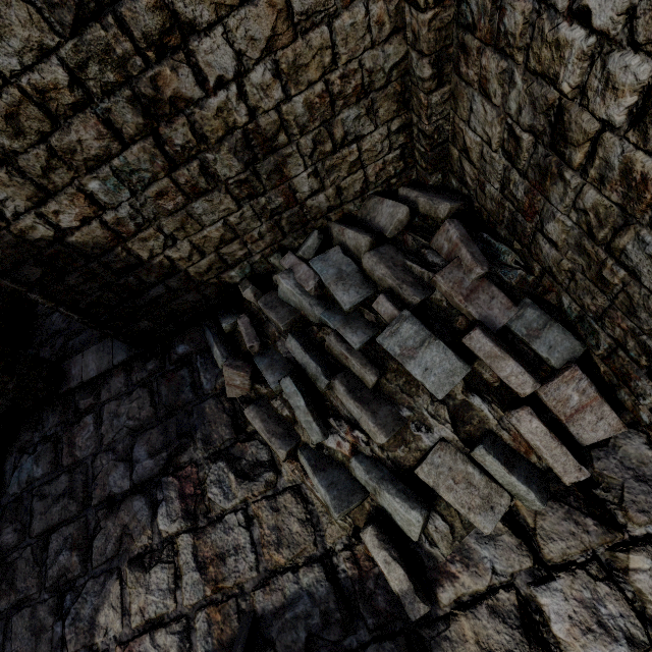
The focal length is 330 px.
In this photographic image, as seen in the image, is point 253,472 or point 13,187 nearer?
point 13,187

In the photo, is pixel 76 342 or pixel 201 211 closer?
pixel 201 211

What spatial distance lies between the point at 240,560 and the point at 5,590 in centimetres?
401

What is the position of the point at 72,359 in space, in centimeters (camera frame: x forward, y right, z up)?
(637, -495, -65)

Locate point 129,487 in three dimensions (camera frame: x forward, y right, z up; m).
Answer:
(4.97, -2.99, -2.46)

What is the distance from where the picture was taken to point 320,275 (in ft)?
13.8

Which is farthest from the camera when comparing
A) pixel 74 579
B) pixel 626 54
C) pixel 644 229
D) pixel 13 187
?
pixel 74 579

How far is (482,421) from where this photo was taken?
11.4 ft

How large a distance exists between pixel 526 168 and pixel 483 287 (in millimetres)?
1200

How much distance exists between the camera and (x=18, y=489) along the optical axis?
18.4 feet

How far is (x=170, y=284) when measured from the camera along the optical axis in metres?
5.01

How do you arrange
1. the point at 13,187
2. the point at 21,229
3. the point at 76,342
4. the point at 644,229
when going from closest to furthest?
the point at 644,229
the point at 13,187
the point at 21,229
the point at 76,342

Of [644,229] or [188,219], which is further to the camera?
[188,219]

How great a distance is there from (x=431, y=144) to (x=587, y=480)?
13.6ft

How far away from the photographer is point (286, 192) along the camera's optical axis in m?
4.37

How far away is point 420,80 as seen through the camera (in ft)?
11.6

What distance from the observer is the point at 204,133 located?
347 centimetres

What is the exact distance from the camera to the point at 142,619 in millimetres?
4137

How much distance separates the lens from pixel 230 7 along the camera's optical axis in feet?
9.05

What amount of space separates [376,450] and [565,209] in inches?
117

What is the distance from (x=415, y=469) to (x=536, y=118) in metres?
3.43

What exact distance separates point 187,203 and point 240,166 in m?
0.81

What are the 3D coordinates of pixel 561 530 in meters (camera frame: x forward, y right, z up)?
(3.22, 2.33, -2.02)
